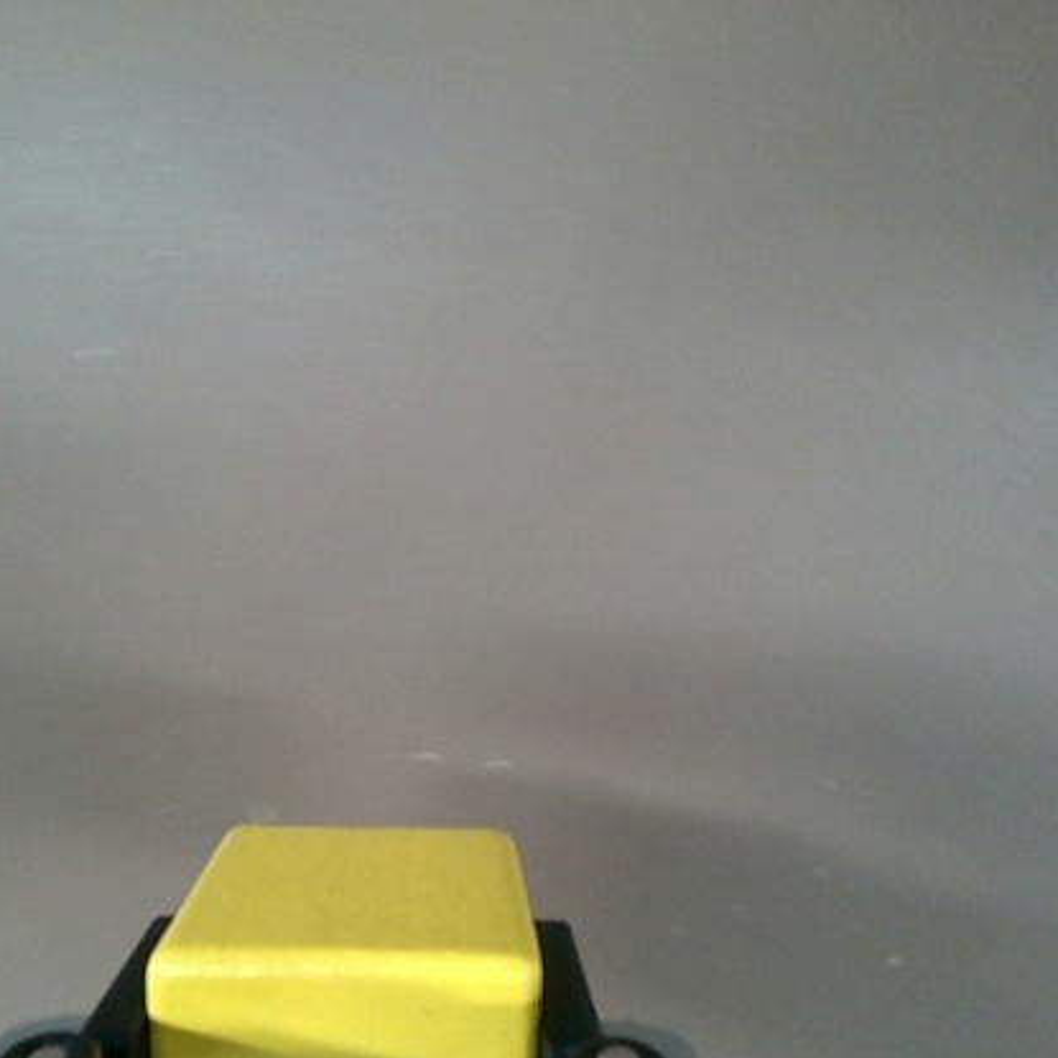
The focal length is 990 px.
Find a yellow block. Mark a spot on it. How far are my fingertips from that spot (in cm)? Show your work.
Where the fingertips would meet: pixel (367, 975), depth: about 16.4 cm
Yellow block: pixel (342, 975), depth: about 12.3 cm
Ahead = object depth - fingertip depth = 12.3 - 16.4 = -4.1 cm
Right of the fingertips: about 0.0 cm
Down from the fingertips: about -1.5 cm
Straight-line distance = sqrt(ahead^2 + right^2 + down^2) = sqrt((-4.1)^2 + 0.0^2 + (-1.5)^2) = 4.4 cm
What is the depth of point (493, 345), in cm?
26.6
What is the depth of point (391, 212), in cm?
26.2
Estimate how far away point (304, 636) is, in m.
0.286
